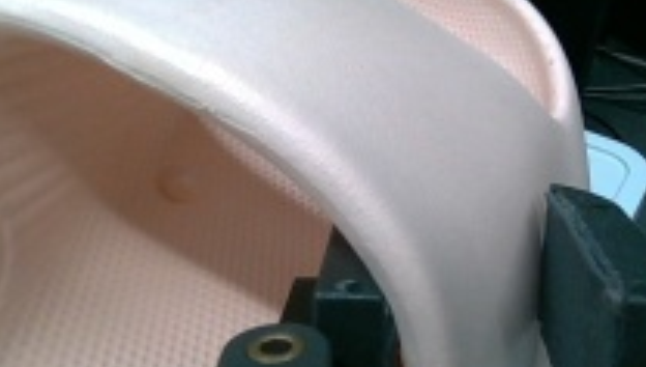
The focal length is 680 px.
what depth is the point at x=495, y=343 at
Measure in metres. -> Approx. 0.084 m.
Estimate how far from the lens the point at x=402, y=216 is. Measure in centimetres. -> Approx. 7.6 cm.
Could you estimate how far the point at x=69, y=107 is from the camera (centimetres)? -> Approx. 15.2 cm.
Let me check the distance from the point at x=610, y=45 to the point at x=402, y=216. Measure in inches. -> Approx. 91.5 in.
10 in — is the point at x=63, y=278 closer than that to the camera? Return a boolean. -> True
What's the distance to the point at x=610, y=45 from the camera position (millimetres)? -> Approx. 2148 mm.
